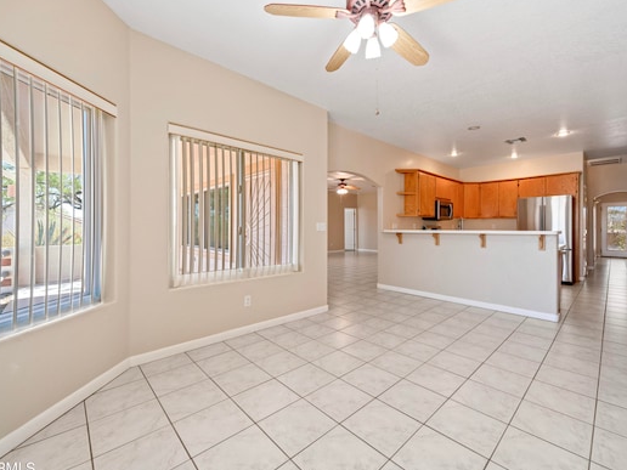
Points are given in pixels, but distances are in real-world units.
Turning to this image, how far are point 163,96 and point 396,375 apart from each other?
312cm

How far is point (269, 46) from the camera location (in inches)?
103

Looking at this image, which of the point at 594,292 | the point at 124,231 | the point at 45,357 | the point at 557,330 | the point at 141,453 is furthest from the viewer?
the point at 594,292

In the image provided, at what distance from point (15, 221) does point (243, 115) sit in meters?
2.06

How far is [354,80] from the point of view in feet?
10.3

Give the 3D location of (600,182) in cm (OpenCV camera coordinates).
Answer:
(760, -138, 689)

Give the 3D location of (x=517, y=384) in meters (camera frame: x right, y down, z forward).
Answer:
(1.53, 1.12, 2.03)

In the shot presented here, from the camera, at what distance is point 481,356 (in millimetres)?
2498

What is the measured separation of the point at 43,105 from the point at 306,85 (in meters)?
2.31

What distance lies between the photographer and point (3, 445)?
5.37ft

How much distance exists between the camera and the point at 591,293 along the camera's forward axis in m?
4.70

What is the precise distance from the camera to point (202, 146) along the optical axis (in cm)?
290

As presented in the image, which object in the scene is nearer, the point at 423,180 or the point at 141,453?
the point at 141,453

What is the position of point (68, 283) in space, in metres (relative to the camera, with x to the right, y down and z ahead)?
(-1.65, 0.33, 2.11)

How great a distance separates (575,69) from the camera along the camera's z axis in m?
2.65

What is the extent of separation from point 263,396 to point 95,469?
897mm

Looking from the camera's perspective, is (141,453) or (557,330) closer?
(141,453)

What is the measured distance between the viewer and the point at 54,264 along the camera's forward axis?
2029 mm

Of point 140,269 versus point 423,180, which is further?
point 423,180

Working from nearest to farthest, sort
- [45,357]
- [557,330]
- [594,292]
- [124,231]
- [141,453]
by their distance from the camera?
[141,453] → [45,357] → [124,231] → [557,330] → [594,292]

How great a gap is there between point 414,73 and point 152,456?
12.1ft

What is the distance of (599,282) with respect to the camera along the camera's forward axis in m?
5.59

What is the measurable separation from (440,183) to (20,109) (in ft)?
21.4
